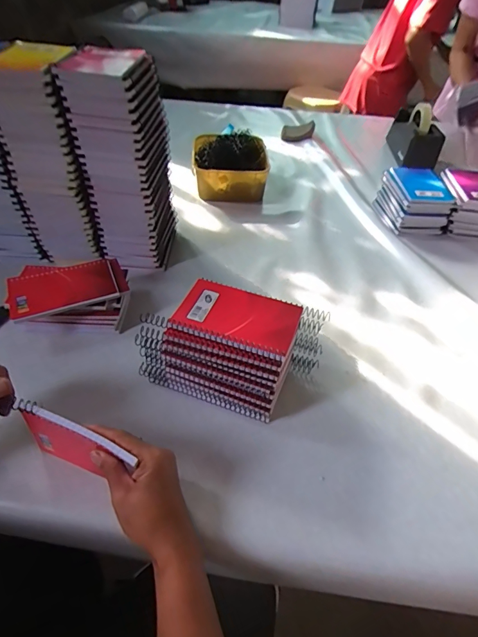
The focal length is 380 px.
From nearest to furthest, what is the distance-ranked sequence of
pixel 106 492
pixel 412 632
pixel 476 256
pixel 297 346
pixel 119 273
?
pixel 106 492, pixel 297 346, pixel 119 273, pixel 476 256, pixel 412 632

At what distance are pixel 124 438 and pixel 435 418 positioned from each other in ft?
1.172

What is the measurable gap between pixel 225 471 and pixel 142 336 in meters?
0.170

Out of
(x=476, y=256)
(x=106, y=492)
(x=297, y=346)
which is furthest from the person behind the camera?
(x=476, y=256)

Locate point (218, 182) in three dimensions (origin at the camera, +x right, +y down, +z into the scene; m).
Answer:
(-0.042, -0.273, 0.772)

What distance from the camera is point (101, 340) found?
52.1 cm

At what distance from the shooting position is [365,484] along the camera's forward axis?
405 mm

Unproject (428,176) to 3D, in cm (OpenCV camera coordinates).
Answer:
(37.1, -27.8, 75.5)

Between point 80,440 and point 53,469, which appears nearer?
point 80,440

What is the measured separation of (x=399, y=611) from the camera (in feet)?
2.801

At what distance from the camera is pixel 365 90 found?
65.23 inches

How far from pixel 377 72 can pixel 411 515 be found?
1.762 m

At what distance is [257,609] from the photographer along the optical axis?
0.476 meters

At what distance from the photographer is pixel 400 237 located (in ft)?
2.427

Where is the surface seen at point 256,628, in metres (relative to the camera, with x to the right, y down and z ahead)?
(0.022, 0.382, 0.473)

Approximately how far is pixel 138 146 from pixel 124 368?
0.288m

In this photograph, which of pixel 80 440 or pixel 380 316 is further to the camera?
pixel 380 316

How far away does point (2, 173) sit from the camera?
0.523m

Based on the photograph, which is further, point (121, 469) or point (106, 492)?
point (106, 492)

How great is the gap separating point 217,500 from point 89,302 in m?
0.292

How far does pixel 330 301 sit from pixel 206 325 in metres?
0.262

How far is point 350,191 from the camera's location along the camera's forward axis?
85.0 centimetres

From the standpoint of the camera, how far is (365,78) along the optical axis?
1.641 metres
